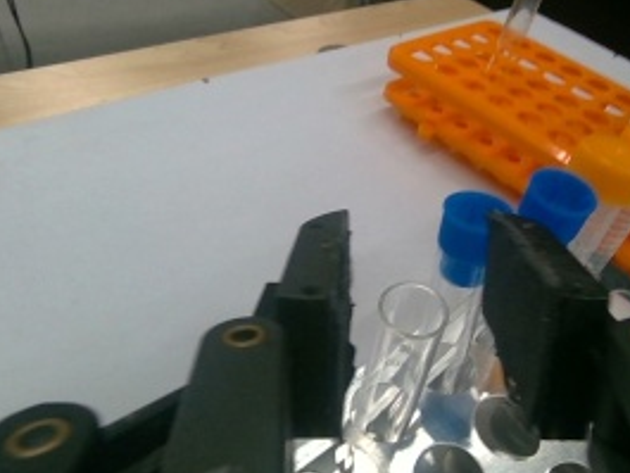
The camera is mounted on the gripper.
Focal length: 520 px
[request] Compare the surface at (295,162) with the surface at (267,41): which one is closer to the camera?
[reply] surface at (295,162)
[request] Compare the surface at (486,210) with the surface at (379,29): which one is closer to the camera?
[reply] surface at (486,210)
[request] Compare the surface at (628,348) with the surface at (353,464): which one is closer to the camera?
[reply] surface at (628,348)
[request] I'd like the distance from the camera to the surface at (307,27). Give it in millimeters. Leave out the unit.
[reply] 524
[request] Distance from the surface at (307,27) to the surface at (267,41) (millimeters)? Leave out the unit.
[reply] 57
